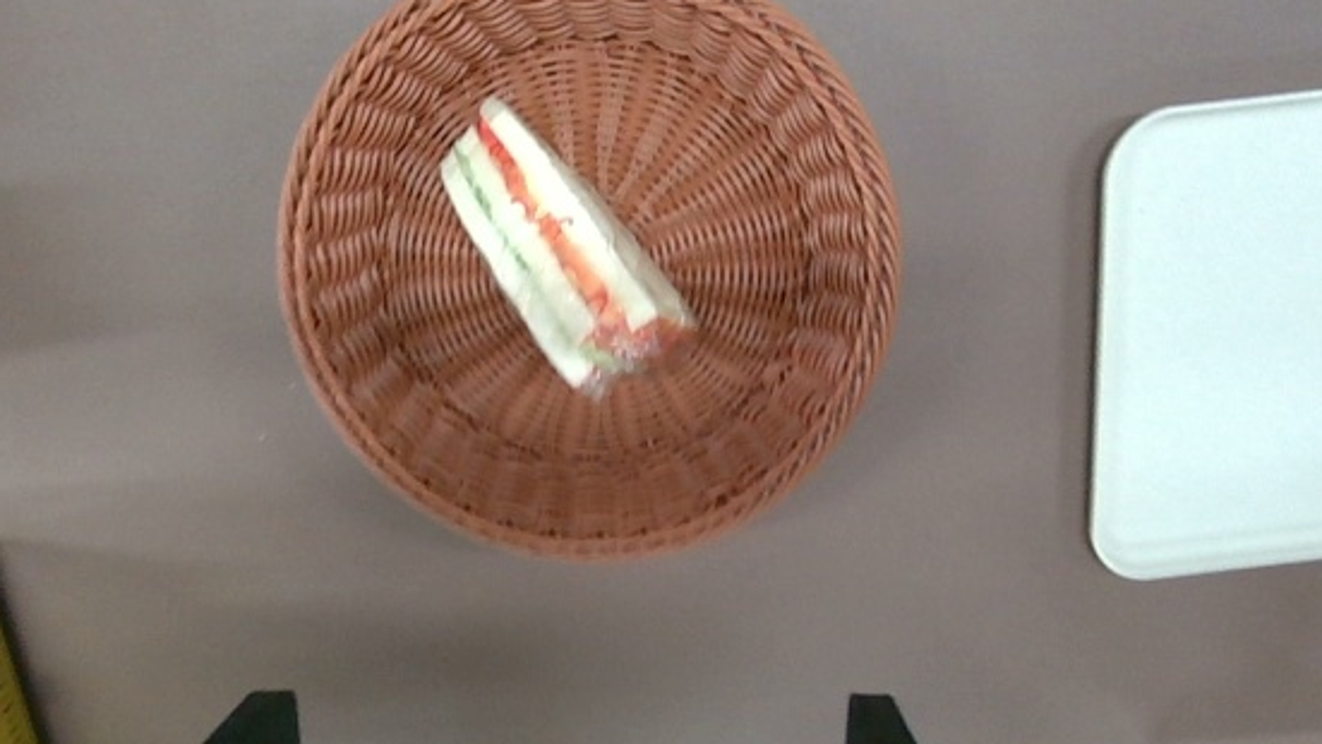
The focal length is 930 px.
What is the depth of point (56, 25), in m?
0.453
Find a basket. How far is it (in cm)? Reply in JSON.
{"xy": [687, 97], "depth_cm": 45.4}
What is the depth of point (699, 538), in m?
0.483
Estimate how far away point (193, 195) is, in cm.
47.8
